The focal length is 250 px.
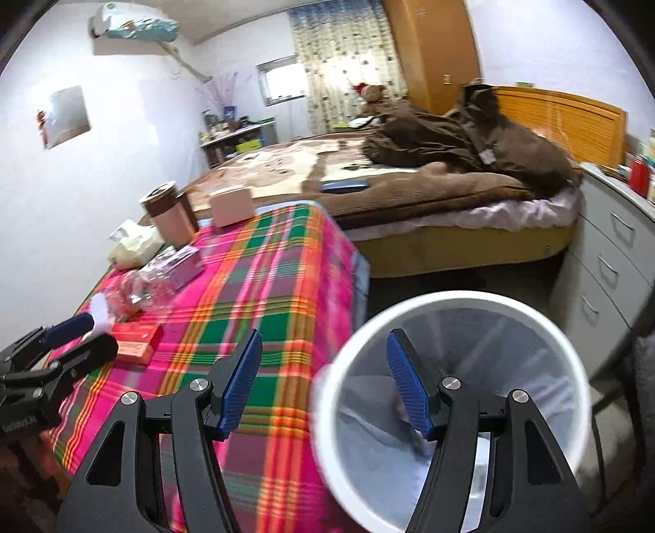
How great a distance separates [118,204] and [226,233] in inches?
56.06

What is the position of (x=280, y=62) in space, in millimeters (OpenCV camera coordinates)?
(-416, -2160, 1903)

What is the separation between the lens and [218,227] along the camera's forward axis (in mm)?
476

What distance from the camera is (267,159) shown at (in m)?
1.32

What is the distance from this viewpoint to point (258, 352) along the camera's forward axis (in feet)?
0.35

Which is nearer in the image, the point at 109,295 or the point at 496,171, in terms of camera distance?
the point at 109,295

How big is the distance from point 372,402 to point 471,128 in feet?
2.74

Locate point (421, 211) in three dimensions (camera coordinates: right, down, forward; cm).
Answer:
(24.1, -14.8, 56.3)

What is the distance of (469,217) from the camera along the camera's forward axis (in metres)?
0.56

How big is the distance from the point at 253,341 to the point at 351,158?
1066 millimetres

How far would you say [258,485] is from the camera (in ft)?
0.41

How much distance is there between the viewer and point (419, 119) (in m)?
0.70

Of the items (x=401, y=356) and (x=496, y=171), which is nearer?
(x=401, y=356)

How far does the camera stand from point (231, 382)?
7.8 cm

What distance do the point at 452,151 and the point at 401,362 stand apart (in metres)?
0.83

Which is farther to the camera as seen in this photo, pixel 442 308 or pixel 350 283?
pixel 350 283

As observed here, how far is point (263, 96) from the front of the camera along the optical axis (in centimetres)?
214.3

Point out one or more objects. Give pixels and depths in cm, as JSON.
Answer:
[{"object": "white bin", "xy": [450, 299], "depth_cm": 22.8}]
